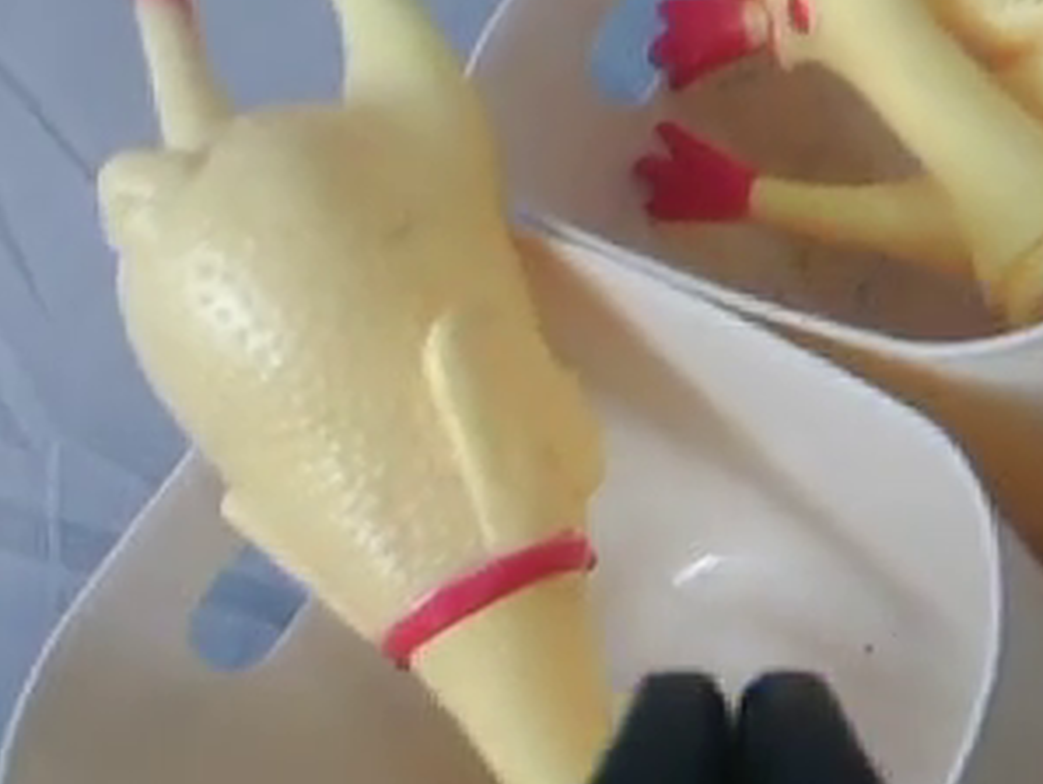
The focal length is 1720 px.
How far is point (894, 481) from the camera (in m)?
0.343
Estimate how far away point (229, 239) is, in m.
0.351
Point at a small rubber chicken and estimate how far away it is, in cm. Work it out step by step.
Position in the image: (323, 292)
Edge pixels: (148, 376), (516, 242)
Span in the image = sqrt((516 - 148)^2 + (376 - 242)^2) = 392 px
Physical span: about 8.3 cm
Distance = focal length * physical span / span in the image = 1720 * 8.3 / 392 = 36.4 cm
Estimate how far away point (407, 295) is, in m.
0.357
